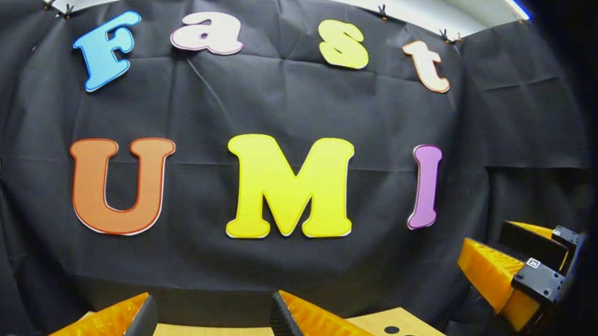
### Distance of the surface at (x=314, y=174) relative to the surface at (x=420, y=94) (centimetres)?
47.9

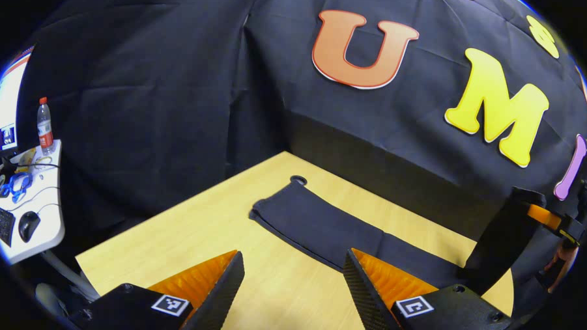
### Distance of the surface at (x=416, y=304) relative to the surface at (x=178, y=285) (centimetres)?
11.9

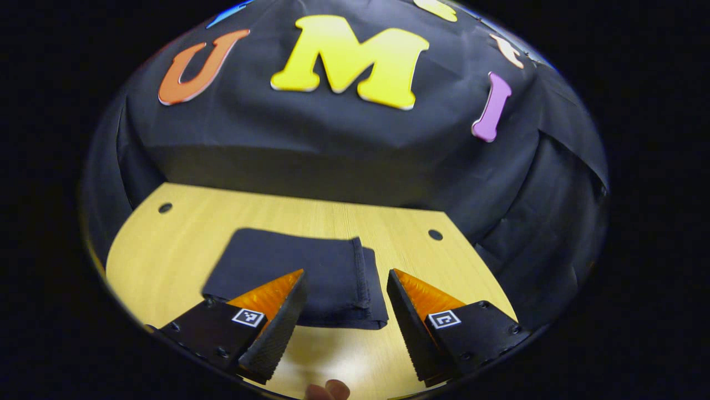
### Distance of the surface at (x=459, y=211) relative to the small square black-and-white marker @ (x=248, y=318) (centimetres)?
61.0

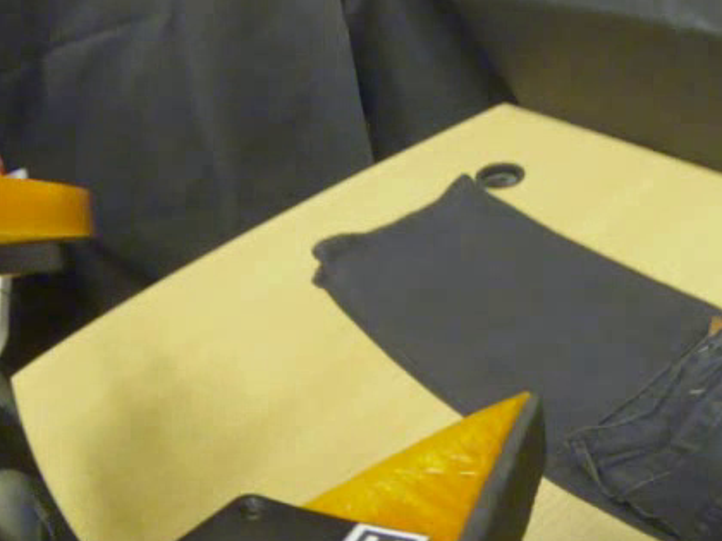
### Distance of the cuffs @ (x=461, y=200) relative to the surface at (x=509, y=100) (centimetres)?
28.4

